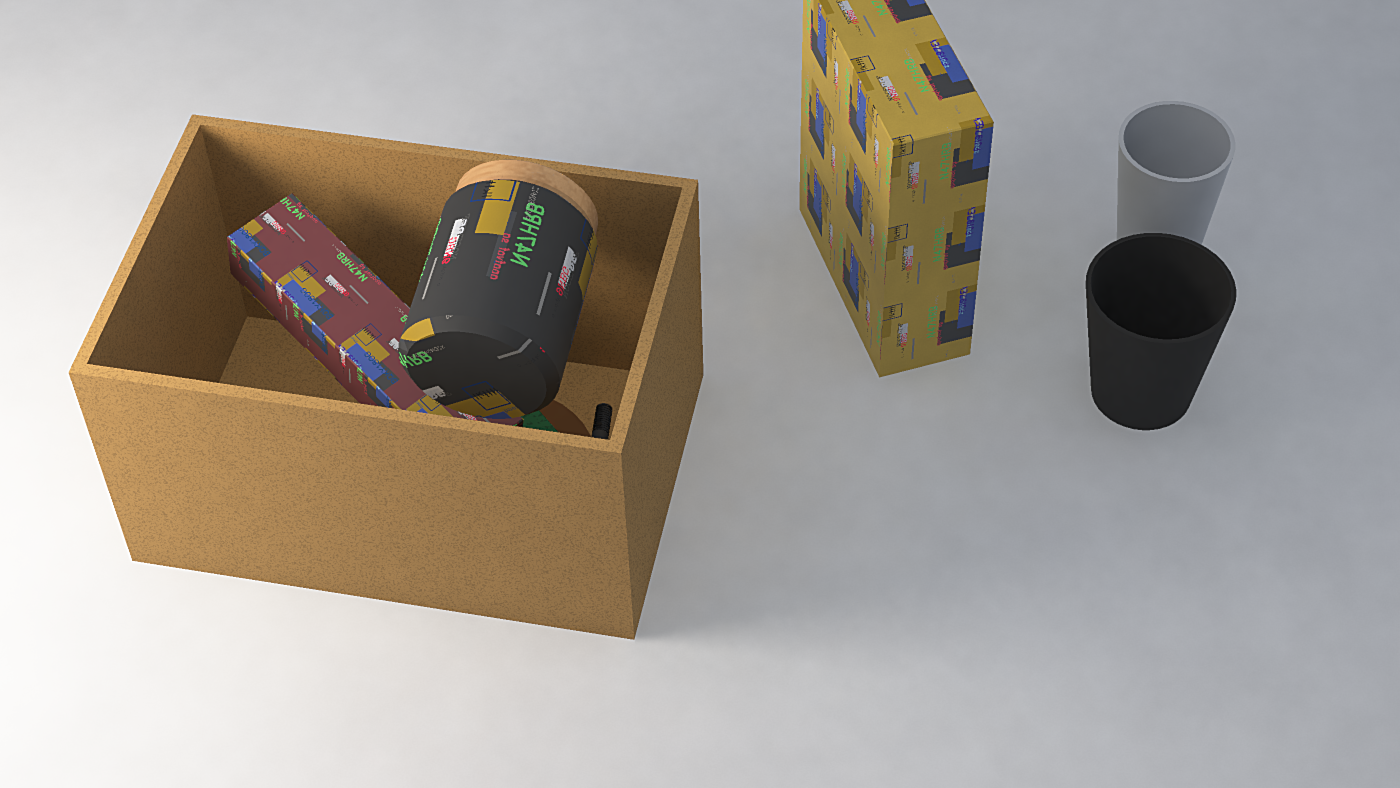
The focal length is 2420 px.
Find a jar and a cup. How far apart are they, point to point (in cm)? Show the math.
Jar: at (501, 291), depth ≈ 127.1 cm
Cup: at (1172, 154), depth ≈ 151.5 cm
Gap across the image ≈ 41.1 cm
Depth gap = 151.5 − 127.1 = 24.4 cm
Straight-line distance = √(gap across the image² + depth gap²) = √(41.1² + 24.4²) = 47.8 cm
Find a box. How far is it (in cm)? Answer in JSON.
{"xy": [894, 175], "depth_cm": 135.6}
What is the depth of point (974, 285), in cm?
145.1
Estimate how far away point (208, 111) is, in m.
1.65
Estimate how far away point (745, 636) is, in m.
1.37
